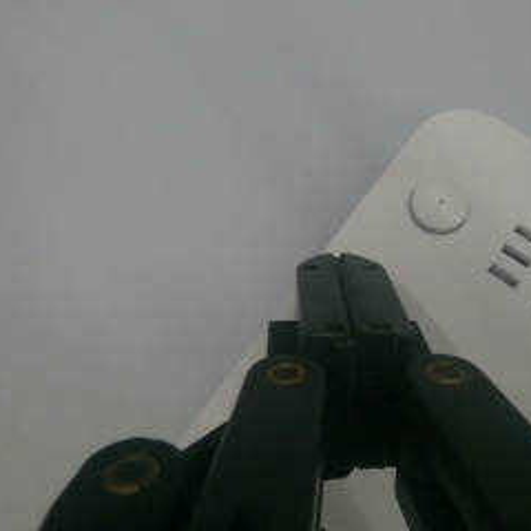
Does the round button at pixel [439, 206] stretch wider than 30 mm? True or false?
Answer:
false
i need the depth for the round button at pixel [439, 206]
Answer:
about 0.120 m
